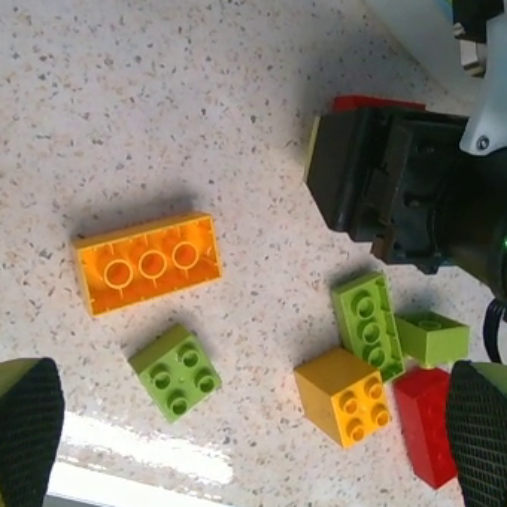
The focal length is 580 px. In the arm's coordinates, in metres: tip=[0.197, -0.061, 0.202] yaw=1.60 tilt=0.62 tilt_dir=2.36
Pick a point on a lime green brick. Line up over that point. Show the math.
Lime green brick: at (433, 337)
Where the gripper would land: (61, 229)
Error right in the image ≈ 0.195 m
Error up in the image ≈ -0.070 m
Image right, in the arm's axes = (cos(yaw), sin(yaw)) = (cos(1.60), sin(1.60)) = (-0.029, 1.000)
Image up, in the arm's axes = (-sin(yaw), cos(yaw)) = (-1.000, -0.029)
Move = error right × image right + error up × image up = 0.195 × (-0.029, 1.000) + (-0.070) × (-1.000, -0.029) = (0.064, 0.197) m
Target = tip + move = (0.197, -0.061) + (0.064, 0.197) = (0.261, 0.136) m
Distance to move = √(0.064² + 0.197²) = 0.207 m
Lined up already (within 0.02 m)? 0.207 ≥ 0.02, so no
